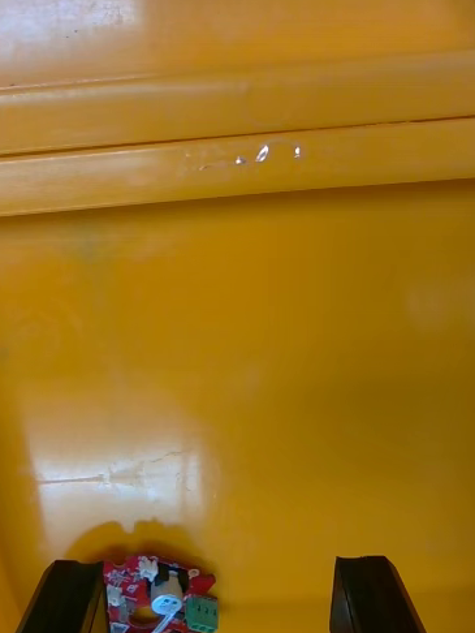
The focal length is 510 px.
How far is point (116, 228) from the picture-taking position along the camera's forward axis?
20.4 centimetres

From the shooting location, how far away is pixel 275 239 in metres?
0.207

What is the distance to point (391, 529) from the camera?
0.860 feet

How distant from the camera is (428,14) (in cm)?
18.2

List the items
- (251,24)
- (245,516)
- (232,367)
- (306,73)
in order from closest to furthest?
(306,73), (251,24), (232,367), (245,516)

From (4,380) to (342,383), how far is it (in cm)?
15.3

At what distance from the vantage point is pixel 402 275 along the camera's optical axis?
0.703ft

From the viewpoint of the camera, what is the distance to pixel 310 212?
0.670 ft

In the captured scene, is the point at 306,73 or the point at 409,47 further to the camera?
the point at 409,47

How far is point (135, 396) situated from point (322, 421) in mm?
87

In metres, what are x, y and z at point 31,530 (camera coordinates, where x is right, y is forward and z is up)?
(-0.107, 0.257, -0.111)

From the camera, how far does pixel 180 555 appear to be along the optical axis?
0.870 feet

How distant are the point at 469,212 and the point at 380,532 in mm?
164

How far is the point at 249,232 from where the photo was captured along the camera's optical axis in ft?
0.676

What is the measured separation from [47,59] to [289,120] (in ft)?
0.348

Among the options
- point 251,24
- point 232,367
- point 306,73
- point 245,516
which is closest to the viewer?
point 306,73

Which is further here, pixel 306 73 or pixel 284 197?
pixel 284 197

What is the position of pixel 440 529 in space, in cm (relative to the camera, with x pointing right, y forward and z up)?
(10.6, 26.3, -11.1)

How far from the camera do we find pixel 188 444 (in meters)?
0.241

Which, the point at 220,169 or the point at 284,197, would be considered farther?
the point at 284,197

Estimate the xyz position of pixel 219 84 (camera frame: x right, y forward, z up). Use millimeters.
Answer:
(-5, 129, 58)

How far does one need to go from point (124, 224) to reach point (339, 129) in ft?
0.330

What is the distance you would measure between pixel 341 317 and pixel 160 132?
0.119 meters
